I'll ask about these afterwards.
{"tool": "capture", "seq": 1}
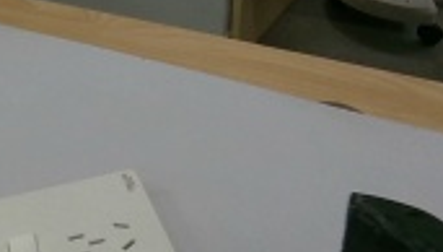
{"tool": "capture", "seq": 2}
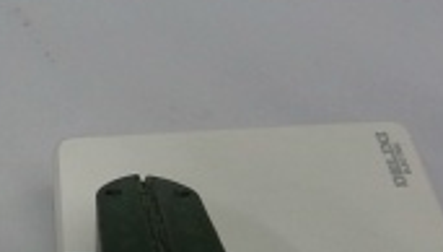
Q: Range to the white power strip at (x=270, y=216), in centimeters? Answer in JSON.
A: {"answer_cm": 12.6}
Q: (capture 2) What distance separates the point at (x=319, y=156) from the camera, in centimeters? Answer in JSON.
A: {"answer_cm": 13.8}
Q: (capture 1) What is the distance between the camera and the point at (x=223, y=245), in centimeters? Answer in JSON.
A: {"answer_cm": 30.1}
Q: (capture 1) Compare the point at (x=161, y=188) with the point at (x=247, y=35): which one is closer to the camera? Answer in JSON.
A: {"answer": "point at (x=161, y=188)"}
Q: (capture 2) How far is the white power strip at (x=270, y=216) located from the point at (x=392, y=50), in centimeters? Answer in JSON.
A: {"answer_cm": 9.6}
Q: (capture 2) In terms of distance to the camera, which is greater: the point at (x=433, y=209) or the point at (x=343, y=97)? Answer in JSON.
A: {"answer": "point at (x=343, y=97)"}
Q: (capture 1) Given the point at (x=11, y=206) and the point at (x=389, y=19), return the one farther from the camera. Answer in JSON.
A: {"answer": "point at (x=389, y=19)"}
